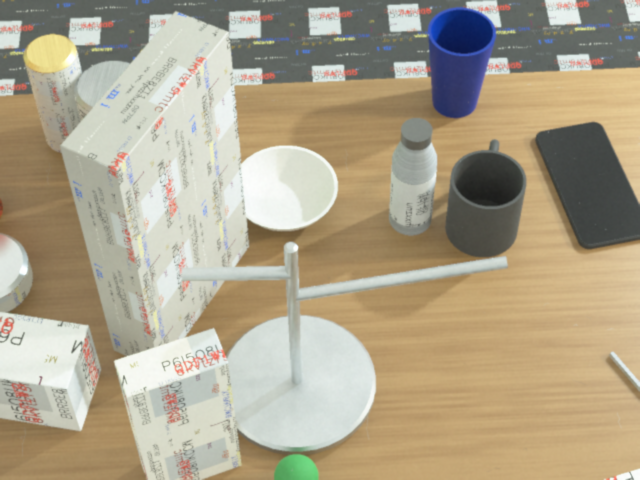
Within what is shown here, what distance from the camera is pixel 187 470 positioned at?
116.4 centimetres

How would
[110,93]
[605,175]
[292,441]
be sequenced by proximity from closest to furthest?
[110,93]
[292,441]
[605,175]

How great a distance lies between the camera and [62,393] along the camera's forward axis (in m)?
1.162

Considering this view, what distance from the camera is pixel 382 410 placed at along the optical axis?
1227 millimetres

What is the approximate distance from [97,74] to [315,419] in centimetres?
42.0

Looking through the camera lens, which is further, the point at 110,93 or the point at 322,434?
the point at 322,434

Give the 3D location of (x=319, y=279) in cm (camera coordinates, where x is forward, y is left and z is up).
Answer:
(131.6, 0.1, -4.0)

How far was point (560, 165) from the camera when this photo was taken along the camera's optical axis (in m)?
1.388

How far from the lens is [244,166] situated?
1366 millimetres

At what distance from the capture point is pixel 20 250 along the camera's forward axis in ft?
4.257

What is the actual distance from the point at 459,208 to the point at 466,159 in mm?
54

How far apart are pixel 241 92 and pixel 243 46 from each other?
1111mm

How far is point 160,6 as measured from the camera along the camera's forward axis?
8.602 feet

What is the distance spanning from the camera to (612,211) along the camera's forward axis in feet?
4.434

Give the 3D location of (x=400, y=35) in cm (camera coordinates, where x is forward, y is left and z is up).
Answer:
(256.7, -15.7, 40.0)

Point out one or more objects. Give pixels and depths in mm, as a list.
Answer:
- mug (489, 189): 1352 mm
- box (181, 408): 1076 mm

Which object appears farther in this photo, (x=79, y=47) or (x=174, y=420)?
(x=79, y=47)

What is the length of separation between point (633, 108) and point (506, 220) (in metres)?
0.260
